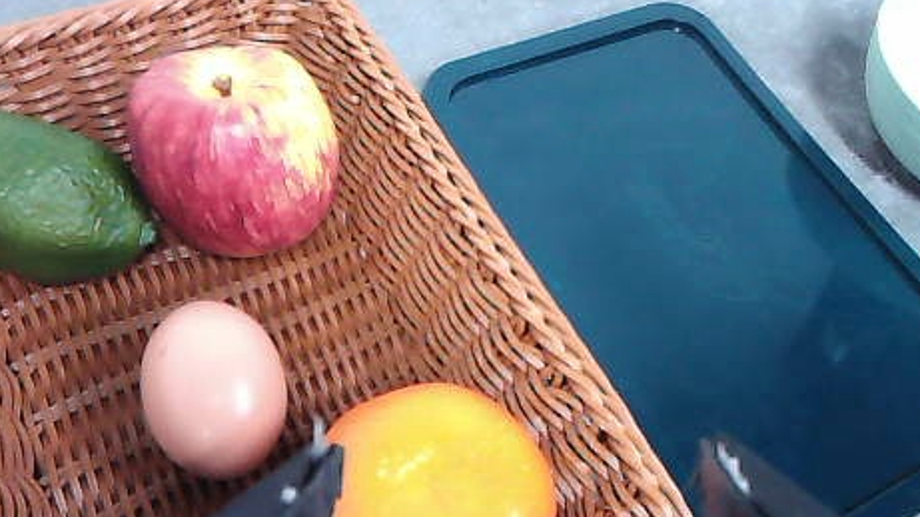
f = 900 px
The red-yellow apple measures 7 cm across.
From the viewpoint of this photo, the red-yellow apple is 30 cm away.
